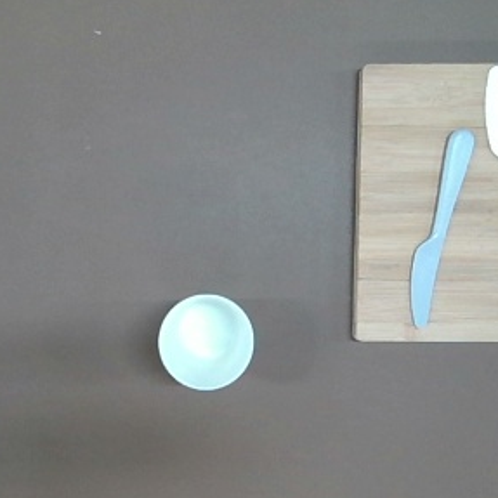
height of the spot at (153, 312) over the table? 0.0 cm
